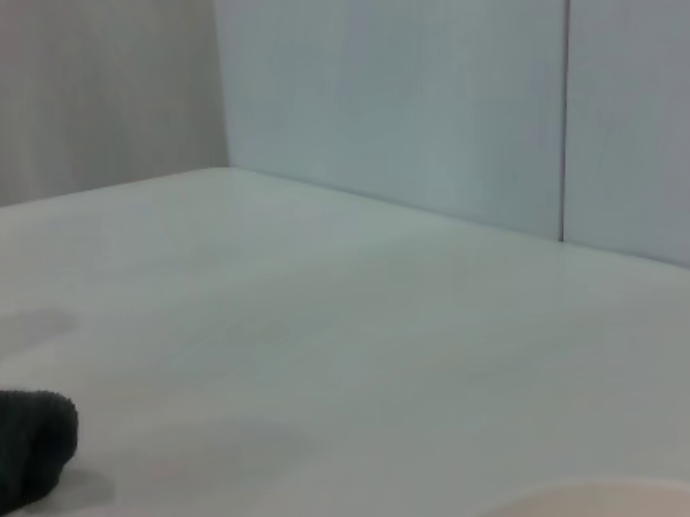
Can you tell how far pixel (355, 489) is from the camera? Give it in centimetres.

Relative to the camera, pixel (355, 489) sits at a depth of 34.3 centimetres.

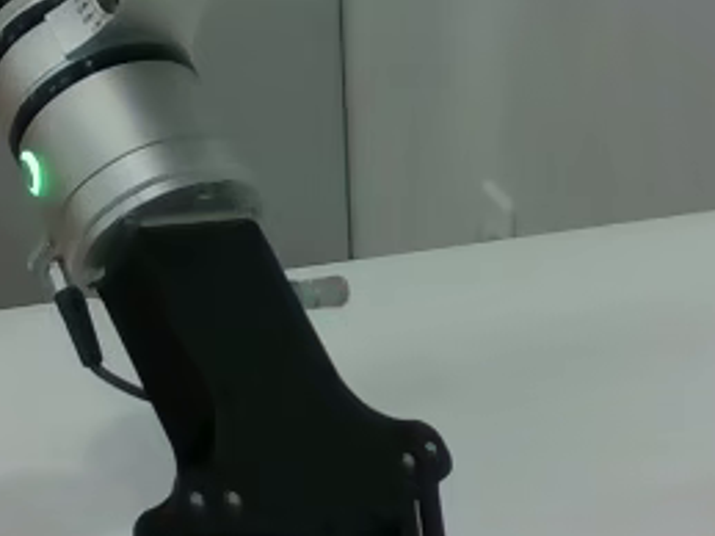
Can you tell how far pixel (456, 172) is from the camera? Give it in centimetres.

Relative to the camera, pixel (456, 172) sits at a depth of 183.2 centimetres.

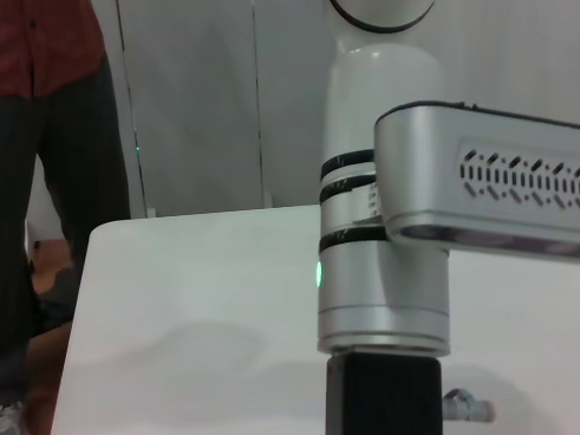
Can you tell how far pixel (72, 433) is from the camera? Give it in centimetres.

Relative to the camera, pixel (72, 433) sits at a depth of 45.5 centimetres.

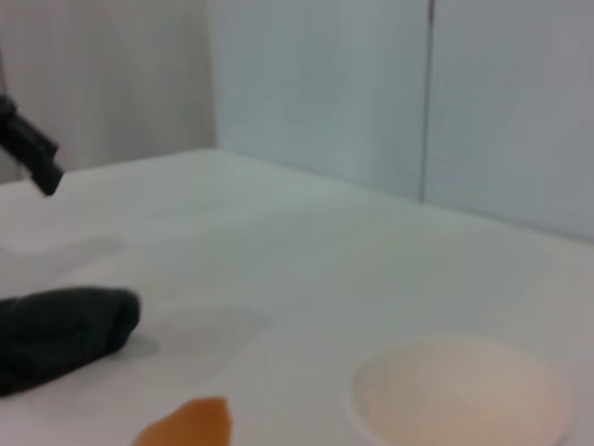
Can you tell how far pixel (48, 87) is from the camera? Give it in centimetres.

Relative to the camera, pixel (48, 87) sits at a depth of 176.1 centimetres.

